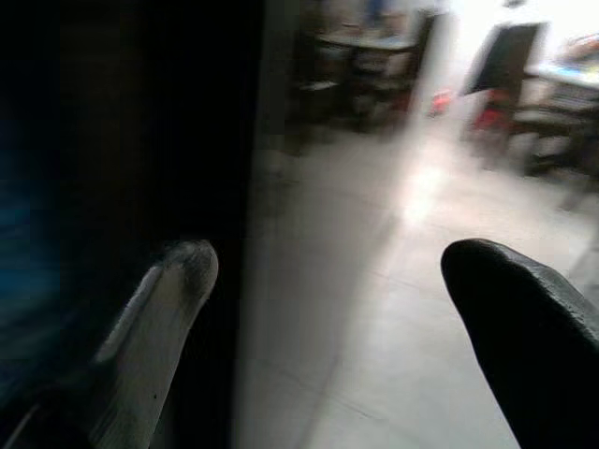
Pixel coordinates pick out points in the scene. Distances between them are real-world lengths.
Q: distance between the point at (266,45) and the point at (459,308)? Round it. Write numbers in words.
twelve centimetres
What's the difference between how far the point at (234,366) is and how far the point at (266,45) is from the camera? Round it. Write numbers in words.
ten centimetres
The point at (124,368) to the point at (90,321), how far? Round it. Write numbers in words.
one centimetre
Distance of the point at (166,391) from the lens? Round it. Write numbers in words.
eight centimetres
Which is closer to where the photo was taken from, the point at (181,269) or the point at (124,368)?
the point at (124,368)
Find the depth of the point at (459,308). Round it. Write numbers in words.
ten centimetres
Calculate the distance from the point at (166,391) to the point at (234,366). Round it. Write numbers in words.
nineteen centimetres
